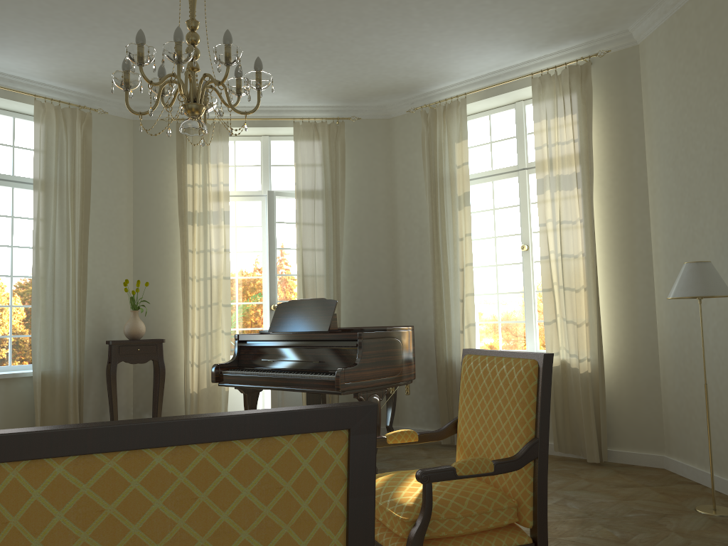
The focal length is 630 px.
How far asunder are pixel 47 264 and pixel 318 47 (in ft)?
10.5

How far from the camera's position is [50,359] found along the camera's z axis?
19.4ft

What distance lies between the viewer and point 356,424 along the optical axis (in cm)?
110

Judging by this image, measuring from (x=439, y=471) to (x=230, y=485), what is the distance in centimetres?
136

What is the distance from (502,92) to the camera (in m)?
6.13

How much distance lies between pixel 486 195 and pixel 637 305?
198 centimetres

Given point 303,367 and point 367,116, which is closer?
point 303,367

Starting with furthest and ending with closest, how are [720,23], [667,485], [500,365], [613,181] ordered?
[613,181] > [667,485] > [720,23] > [500,365]

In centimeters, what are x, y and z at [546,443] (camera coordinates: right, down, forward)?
(70, 66, 243)

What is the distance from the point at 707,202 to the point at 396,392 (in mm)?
3279

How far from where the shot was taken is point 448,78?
621 centimetres

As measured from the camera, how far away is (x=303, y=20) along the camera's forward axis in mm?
4950

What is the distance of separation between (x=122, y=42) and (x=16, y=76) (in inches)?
54.6

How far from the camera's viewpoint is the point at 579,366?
5.29 meters

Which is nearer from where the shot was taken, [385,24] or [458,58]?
[385,24]

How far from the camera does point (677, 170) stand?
4.78 m

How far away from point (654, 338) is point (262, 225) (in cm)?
420

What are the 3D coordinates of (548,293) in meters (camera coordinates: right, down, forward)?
(1.62, 0.18, 5.55)

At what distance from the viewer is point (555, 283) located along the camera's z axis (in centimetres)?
561

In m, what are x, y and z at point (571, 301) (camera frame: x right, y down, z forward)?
(1.78, 0.25, 5.40)

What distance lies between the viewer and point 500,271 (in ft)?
21.1

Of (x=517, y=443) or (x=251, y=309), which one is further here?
(x=251, y=309)

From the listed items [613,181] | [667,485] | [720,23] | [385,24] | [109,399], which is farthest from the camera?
[109,399]
